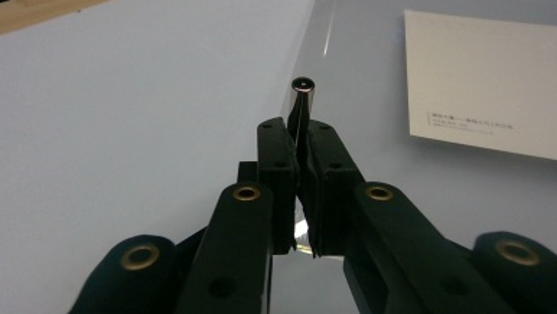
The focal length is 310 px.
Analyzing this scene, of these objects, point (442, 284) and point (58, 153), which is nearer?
point (442, 284)

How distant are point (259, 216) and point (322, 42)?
194 mm

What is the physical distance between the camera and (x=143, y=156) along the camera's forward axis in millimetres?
177

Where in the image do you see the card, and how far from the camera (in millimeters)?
(489, 87), 202 millimeters

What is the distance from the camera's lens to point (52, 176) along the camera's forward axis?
16.9 centimetres

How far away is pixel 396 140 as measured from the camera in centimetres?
18.0

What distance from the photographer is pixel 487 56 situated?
0.22 m

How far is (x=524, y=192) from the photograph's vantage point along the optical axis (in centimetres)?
16.1

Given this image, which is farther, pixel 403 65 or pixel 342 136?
pixel 403 65

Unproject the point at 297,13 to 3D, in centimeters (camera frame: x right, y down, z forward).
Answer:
(1.6, -11.6, 25.2)

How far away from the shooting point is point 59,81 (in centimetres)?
21.2

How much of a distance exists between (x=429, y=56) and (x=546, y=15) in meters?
0.11

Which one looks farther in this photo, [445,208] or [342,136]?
[342,136]

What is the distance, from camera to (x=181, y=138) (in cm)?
18.3

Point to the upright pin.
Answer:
(302,94)

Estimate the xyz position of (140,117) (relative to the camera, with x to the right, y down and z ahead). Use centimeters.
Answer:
(-8.6, -2.5, 19.3)

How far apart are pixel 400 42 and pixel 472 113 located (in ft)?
0.25

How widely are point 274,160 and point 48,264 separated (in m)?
0.13

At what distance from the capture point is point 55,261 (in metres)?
0.14
